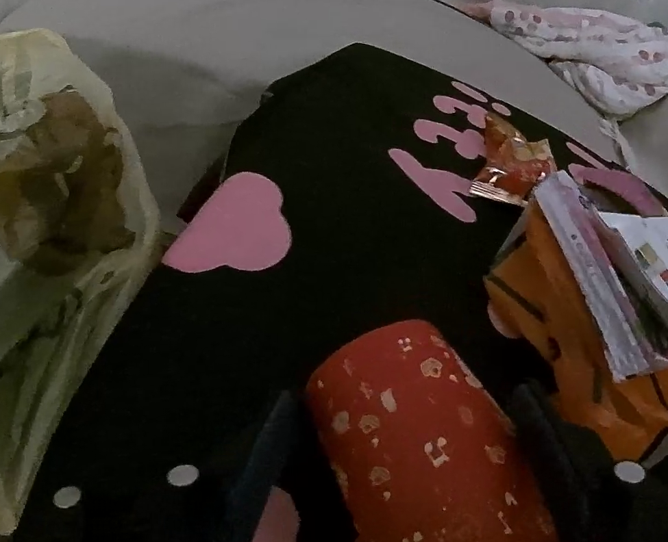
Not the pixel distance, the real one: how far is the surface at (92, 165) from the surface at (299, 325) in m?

0.13

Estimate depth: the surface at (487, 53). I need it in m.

0.61

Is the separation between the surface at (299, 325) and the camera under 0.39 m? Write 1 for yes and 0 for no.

1

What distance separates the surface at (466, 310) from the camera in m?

0.20

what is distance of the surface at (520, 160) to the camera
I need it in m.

0.27

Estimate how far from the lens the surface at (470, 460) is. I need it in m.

0.09

